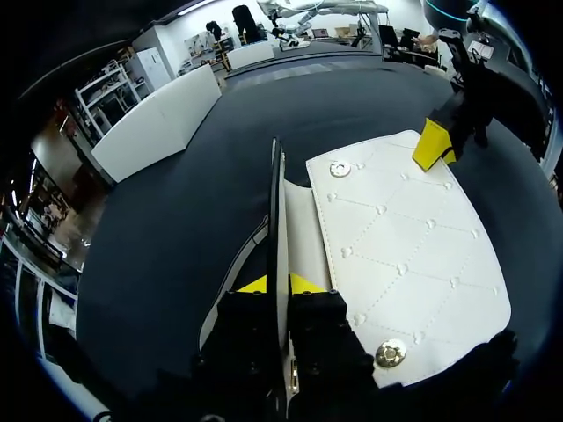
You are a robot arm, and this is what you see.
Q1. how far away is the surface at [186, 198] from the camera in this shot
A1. That's 268 mm.

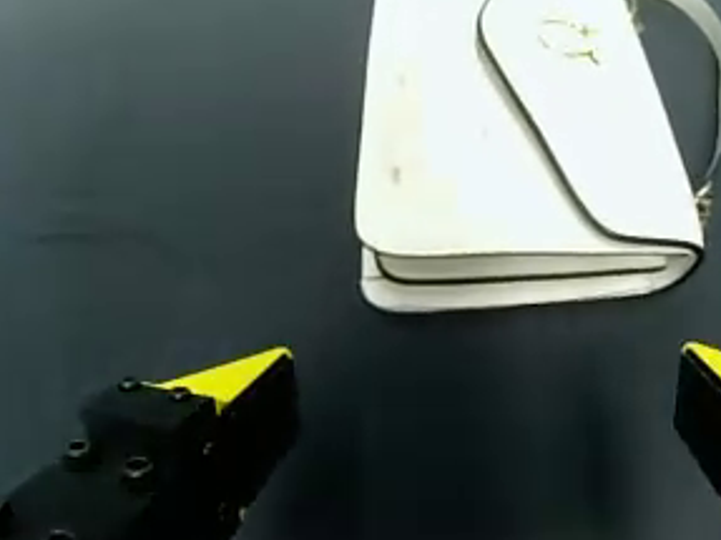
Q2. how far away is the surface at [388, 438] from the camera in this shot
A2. That's 203 mm.

